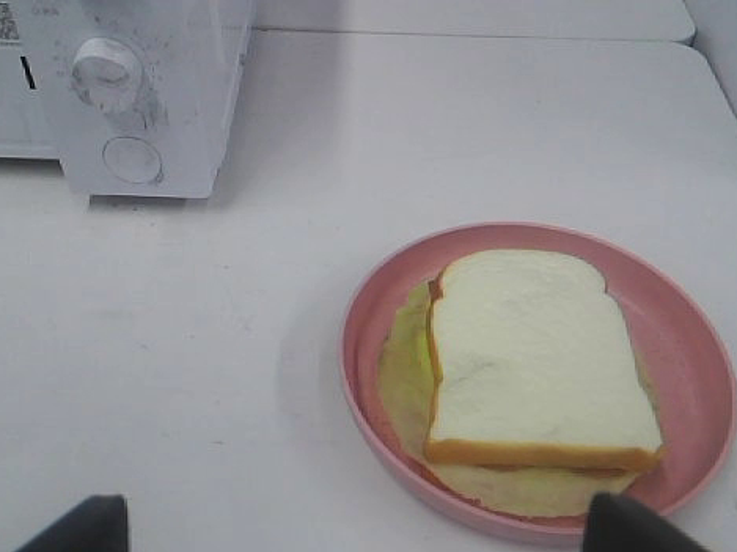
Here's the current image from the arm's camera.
If the round button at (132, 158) stays put, which way does the pink plate at (681, 349) go to reach it, right or left?
left
From this view, does the round button appear narrower than 83mm? (Y/N)
Y
In this image, would the white microwave at (118, 90) be right or left of the pink plate at (681, 349)?
left
To land on the pink plate at (681, 349), should the round button move up or down on screen?
down
Moving the pink plate at (681, 349) toward the white microwave at (118, 90): up or down, as seen in the picture?
up
